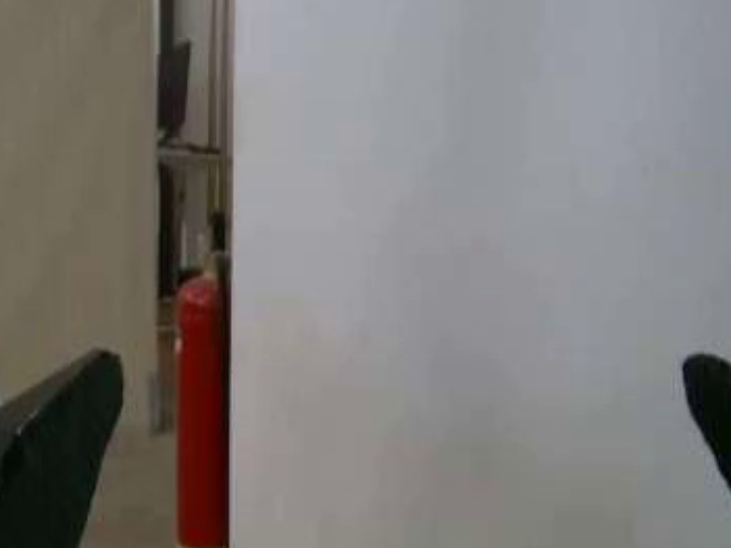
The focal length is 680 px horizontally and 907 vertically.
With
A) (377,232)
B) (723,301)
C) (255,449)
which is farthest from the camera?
(255,449)

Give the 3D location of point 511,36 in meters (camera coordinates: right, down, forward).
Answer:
(0.124, -0.152, 0.607)

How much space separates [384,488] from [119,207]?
1604 millimetres

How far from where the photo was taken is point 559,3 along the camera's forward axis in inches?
22.36

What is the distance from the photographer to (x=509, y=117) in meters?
0.608

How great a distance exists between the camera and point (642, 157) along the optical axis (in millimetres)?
510

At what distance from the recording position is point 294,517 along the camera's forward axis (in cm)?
89.3

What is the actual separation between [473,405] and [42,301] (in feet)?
5.783

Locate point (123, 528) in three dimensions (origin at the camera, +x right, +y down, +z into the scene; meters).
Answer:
(-0.518, 0.406, 1.400)

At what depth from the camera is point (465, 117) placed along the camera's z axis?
0.650 meters

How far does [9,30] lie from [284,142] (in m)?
1.439

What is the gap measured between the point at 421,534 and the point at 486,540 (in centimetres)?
9.1

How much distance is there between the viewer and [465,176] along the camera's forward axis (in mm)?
649

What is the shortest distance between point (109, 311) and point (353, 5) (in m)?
1.573

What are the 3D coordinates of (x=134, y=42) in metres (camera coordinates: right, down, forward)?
(-0.707, -0.527, 2.091)

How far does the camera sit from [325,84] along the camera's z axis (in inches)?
32.67

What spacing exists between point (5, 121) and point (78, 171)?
0.221 metres

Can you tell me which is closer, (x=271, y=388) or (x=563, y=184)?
(x=563, y=184)

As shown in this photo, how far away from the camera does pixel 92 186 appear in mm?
2064

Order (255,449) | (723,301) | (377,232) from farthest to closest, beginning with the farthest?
(255,449), (377,232), (723,301)

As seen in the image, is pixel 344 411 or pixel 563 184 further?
pixel 344 411

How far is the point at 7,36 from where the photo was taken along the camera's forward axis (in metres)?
1.946

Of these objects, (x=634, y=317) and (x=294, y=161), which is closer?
(x=634, y=317)
